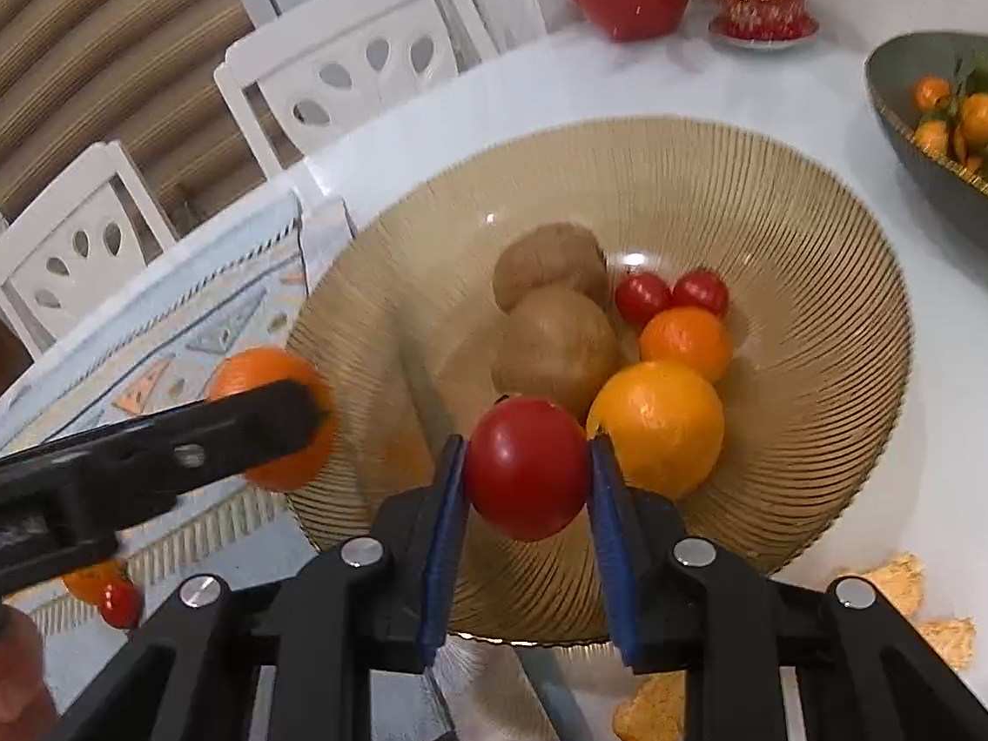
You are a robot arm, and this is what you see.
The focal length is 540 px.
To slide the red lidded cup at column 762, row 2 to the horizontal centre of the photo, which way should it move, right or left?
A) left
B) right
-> A) left
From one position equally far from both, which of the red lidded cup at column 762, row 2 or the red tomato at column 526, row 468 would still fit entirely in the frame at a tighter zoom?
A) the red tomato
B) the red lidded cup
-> A) the red tomato
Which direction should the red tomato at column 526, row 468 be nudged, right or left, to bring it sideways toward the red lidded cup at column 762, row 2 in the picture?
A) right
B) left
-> A) right
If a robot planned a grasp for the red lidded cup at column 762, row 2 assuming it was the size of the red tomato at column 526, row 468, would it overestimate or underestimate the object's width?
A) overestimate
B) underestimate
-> B) underestimate
